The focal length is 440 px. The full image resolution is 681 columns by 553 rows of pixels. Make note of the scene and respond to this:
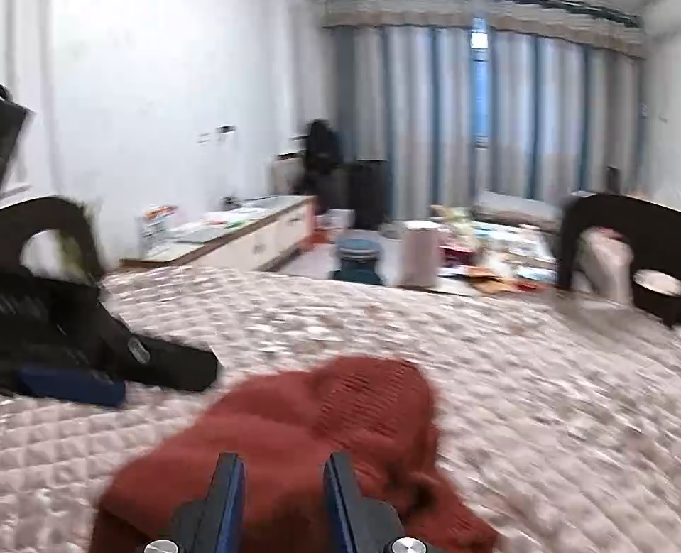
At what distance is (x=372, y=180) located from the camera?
3957 mm

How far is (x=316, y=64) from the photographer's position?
12.593ft

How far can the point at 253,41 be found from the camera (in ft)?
9.390

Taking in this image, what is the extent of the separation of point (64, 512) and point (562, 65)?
14.824 ft

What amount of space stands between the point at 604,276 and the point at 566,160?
1.975m

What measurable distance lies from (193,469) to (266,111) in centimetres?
333.8

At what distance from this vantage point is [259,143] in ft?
10.299

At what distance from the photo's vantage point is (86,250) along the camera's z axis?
0.589 metres

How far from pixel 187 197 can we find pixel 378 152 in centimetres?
230.6

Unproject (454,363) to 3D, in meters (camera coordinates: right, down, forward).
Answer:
(0.113, 0.082, 0.414)

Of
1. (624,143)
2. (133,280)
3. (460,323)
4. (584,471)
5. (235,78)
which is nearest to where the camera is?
(584,471)

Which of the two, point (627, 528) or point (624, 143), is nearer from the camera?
point (627, 528)

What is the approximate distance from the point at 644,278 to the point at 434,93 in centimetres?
383.4

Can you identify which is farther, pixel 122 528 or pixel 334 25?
pixel 334 25

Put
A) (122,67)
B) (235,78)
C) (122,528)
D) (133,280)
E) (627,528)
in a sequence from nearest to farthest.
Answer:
(122,528), (627,528), (133,280), (122,67), (235,78)

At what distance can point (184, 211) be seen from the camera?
2363 millimetres

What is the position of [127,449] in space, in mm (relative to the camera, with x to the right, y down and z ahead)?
(-165, 131, 291)

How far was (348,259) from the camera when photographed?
252.0 centimetres

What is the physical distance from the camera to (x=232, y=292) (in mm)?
585

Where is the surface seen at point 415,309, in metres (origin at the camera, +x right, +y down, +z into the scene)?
(0.092, 0.038, 0.532)

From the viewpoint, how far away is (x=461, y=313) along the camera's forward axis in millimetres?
530

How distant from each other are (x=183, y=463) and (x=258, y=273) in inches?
18.91

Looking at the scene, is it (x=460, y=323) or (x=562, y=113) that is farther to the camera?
(x=562, y=113)
